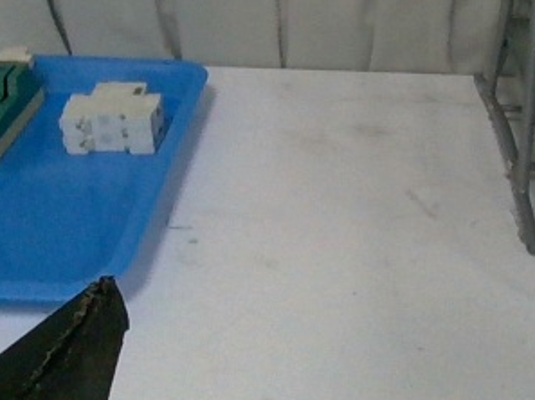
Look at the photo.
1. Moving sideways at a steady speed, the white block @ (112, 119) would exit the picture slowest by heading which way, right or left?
Right.
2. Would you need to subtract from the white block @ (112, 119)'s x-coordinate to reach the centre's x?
No.
